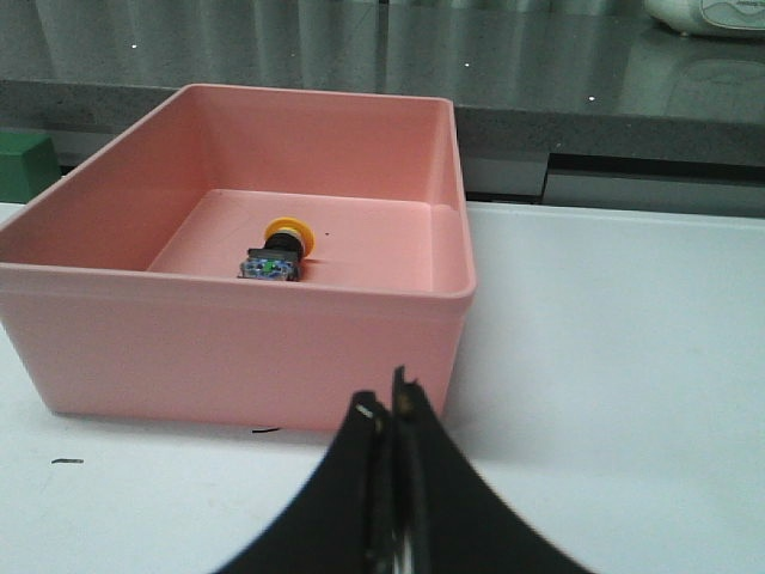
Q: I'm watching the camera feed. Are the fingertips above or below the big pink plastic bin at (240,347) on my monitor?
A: below
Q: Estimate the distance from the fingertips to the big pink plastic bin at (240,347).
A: 18.3 centimetres
